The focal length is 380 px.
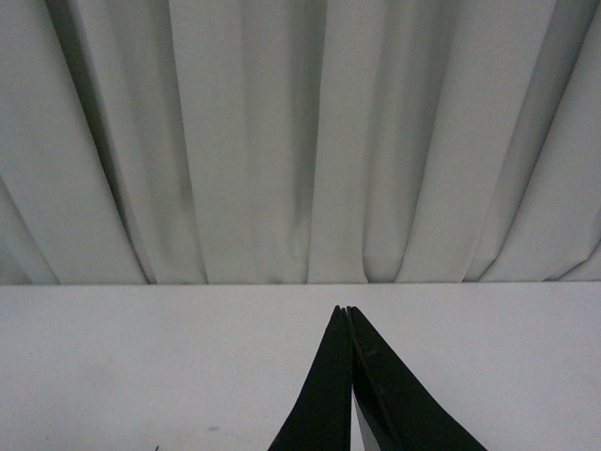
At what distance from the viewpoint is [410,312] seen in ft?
1.678

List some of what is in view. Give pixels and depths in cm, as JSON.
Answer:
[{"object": "curtain", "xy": [283, 141], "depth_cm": 41.2}]

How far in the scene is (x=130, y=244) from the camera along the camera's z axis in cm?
51.1

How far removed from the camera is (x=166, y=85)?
0.384 meters

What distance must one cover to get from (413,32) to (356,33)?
0.212 ft

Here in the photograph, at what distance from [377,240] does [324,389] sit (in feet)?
1.468

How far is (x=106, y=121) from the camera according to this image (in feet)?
1.296

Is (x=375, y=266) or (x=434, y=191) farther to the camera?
(x=375, y=266)

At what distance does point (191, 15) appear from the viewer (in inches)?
12.92

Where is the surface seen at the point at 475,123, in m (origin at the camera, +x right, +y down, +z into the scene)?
(0.181, -0.110, 0.385)

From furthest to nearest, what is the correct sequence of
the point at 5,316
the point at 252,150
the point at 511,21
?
the point at 5,316, the point at 252,150, the point at 511,21

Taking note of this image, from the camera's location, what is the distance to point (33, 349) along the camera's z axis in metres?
0.460

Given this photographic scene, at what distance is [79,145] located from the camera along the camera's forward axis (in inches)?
16.06

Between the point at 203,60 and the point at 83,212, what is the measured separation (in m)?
0.254

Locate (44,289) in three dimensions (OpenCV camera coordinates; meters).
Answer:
(-0.384, 0.090, 0.555)

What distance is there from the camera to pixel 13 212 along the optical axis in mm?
474

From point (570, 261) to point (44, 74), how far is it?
0.685 m
